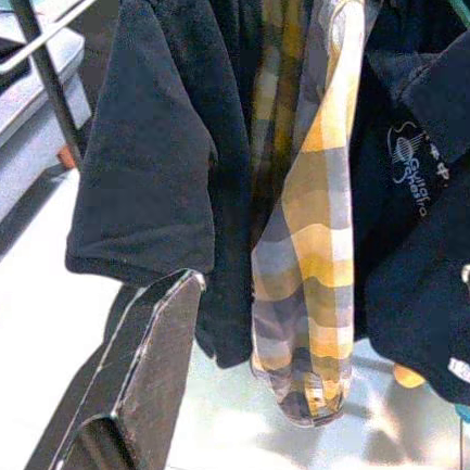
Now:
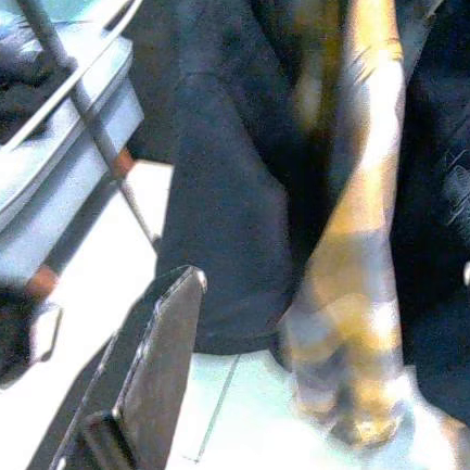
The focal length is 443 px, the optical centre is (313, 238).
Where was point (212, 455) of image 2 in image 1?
hidden
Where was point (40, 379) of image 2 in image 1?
out of view
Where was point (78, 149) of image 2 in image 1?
[22, 137]
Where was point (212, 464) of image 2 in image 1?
hidden
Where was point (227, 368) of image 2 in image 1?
hidden
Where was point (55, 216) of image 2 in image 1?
out of view
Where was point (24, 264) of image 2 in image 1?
out of view
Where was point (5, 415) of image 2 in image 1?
out of view
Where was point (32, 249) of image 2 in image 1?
out of view
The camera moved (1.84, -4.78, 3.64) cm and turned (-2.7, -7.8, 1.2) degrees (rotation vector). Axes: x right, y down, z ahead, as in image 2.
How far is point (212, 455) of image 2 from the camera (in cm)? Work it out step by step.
Same point in image 1: hidden, so can't triangulate
Estimated depth ~ 79.9 cm
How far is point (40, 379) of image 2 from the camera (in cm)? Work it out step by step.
Same point in image 1: out of view, so can't triangulate
Estimated depth ~ 89.9 cm
